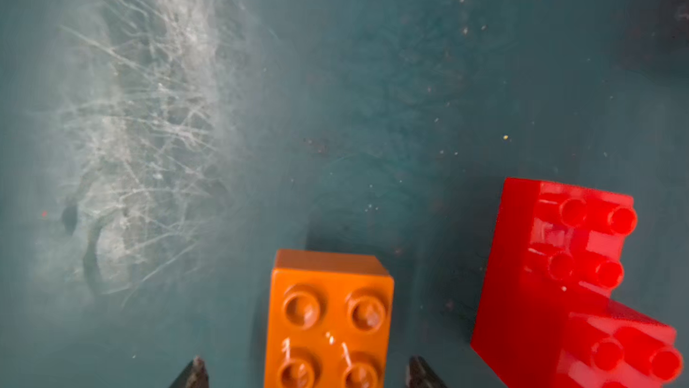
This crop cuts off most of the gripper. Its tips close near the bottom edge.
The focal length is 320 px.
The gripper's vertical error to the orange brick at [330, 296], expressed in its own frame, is 3.0 centimetres up.
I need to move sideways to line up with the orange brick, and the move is 0.8 centimetres to the right.
